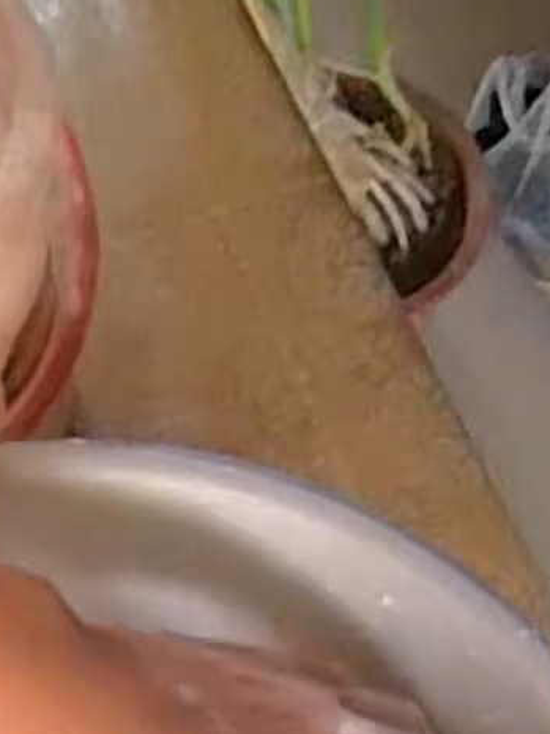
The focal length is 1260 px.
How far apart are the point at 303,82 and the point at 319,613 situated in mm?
497

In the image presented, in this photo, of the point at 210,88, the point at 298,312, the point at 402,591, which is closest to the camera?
the point at 402,591

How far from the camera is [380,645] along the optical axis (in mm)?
406

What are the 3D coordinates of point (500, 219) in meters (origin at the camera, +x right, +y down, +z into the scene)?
(0.188, -0.122, 1.049)

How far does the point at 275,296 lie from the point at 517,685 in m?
0.27

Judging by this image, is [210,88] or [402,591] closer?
[402,591]

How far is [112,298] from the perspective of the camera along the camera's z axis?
1.998 feet

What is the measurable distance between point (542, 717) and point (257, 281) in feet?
0.96

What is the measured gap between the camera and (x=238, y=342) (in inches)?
23.06

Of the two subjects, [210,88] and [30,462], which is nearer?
[30,462]

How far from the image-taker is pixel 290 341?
58.3cm

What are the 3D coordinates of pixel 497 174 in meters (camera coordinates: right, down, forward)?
(0.188, -0.162, 1.064)

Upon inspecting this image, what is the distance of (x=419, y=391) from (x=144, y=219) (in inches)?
6.42

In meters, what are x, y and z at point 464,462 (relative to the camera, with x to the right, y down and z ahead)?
(0.084, 0.042, 0.552)

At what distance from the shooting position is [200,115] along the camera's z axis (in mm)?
665

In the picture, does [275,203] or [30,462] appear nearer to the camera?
[30,462]

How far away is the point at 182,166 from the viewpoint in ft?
2.12

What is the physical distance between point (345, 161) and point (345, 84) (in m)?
0.14

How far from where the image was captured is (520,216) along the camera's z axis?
1069 mm

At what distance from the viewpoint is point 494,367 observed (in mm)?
1068

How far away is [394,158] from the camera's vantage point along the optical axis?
3.371 ft

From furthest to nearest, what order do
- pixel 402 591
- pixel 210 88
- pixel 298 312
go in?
pixel 210 88 → pixel 298 312 → pixel 402 591

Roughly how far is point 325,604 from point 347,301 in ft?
0.73
